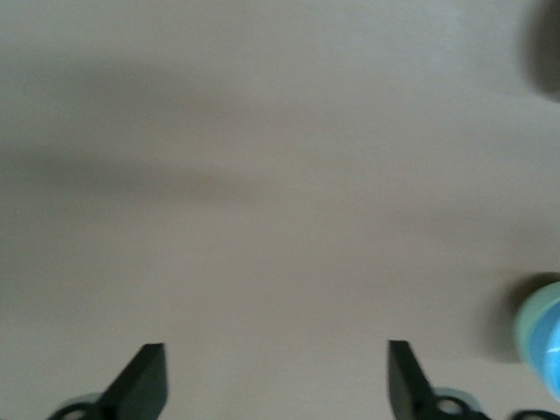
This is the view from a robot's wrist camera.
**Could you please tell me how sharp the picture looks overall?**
Soft and slightly blurry

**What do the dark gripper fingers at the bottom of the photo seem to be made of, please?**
They seem to be made of black plastic or dark-coated metal.

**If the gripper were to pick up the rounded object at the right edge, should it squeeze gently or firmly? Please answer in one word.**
Gently

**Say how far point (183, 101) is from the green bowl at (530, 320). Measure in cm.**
45.7 cm.

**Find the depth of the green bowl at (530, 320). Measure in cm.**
48.4 cm.

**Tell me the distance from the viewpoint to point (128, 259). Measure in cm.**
48.0 cm.

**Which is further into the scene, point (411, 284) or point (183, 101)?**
Point (411, 284).

